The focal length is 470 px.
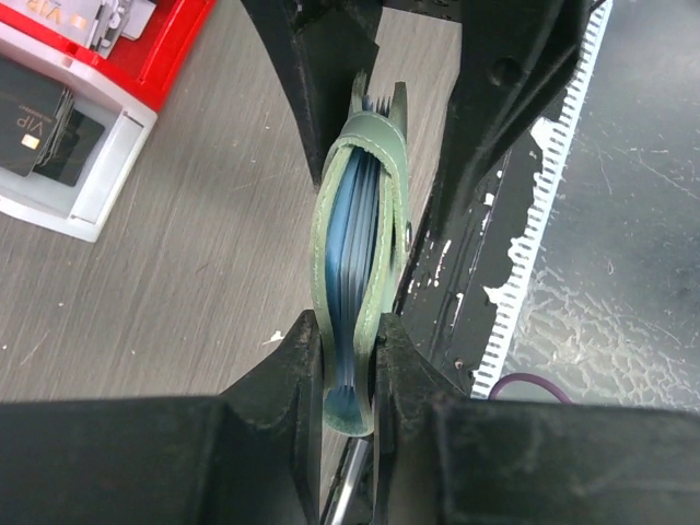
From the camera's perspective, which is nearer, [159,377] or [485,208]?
[159,377]

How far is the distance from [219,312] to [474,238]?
266mm

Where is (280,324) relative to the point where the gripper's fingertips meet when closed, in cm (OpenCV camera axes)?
(-6.4, 4.0, 30.1)

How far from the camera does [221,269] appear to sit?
1.437 ft

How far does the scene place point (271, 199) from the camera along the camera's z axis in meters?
0.448

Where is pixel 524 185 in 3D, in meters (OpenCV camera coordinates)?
(0.187, -0.082, 0.504)

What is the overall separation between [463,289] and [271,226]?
0.205 meters

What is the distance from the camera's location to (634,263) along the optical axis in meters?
0.537

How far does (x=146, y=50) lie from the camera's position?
1.353 ft

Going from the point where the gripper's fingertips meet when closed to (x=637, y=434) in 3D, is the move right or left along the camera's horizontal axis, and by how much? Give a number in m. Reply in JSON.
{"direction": "right", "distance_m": 0.021}

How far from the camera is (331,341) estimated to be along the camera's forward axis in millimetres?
121

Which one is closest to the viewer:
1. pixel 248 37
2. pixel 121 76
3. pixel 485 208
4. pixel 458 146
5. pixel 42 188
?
pixel 458 146

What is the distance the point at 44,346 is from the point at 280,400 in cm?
41.4

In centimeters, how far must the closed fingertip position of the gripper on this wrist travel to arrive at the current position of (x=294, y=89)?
7.5

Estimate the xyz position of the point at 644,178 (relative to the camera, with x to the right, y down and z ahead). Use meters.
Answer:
(0.340, -0.096, 0.539)

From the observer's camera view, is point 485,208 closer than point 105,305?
No

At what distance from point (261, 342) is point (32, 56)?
0.289 metres

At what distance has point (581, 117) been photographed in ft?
1.708

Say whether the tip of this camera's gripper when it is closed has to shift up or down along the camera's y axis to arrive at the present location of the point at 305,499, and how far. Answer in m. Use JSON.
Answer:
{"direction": "down", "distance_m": 0.020}

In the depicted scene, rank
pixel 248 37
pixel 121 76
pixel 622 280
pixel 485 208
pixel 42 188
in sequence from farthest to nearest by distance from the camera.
pixel 622 280 > pixel 485 208 > pixel 248 37 > pixel 42 188 > pixel 121 76

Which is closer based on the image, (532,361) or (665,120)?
(532,361)

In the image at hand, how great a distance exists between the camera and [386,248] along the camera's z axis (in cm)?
11.8

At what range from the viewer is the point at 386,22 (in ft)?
1.547

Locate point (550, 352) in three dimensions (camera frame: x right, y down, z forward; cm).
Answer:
(21.9, 9.9, 51.3)

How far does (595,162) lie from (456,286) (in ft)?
0.710

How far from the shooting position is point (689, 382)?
55.6 cm

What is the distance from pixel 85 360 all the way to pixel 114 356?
0.023 meters
